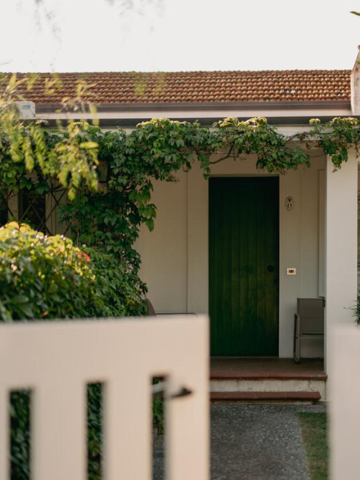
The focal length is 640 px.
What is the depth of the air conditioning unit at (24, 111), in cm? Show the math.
Edges: (16, 107), (35, 107)
Physical size ≈ 24.3 cm
Size in the image = 35 − 16 = 19 px
Distance = focal length × physical size ÷ size in the image = 640 × 24.3 ÷ 19 = 818.5 cm
